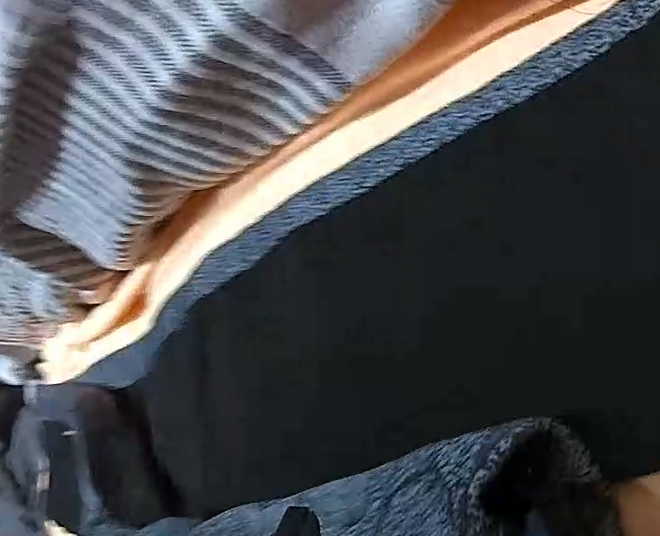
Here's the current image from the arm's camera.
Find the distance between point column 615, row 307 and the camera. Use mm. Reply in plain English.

Roughly 137 millimeters from the viewpoint.

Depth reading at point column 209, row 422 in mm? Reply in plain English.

It's roughly 322 millimeters from the lens.

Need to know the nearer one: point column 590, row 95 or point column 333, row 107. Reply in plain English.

Point column 590, row 95 is nearer.

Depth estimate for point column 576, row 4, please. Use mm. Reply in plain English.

It's roughly 170 millimeters from the lens.

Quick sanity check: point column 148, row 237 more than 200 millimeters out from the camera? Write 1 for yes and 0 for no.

1

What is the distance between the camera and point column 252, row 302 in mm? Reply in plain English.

Depth: 291 millimeters.

